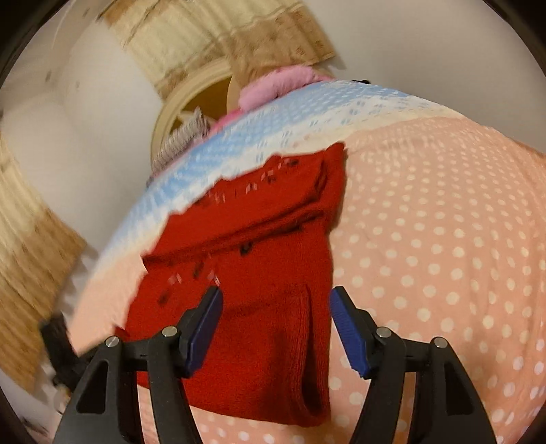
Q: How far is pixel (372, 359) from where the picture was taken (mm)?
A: 61 millimeters.
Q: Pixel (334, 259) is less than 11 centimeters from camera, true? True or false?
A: False.
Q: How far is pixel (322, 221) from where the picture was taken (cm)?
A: 20.5 centimeters.
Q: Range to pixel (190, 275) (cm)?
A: 26.8 centimeters.
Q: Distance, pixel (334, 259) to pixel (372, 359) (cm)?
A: 12.7 centimeters.
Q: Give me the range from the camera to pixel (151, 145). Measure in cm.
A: 164.8 centimeters.
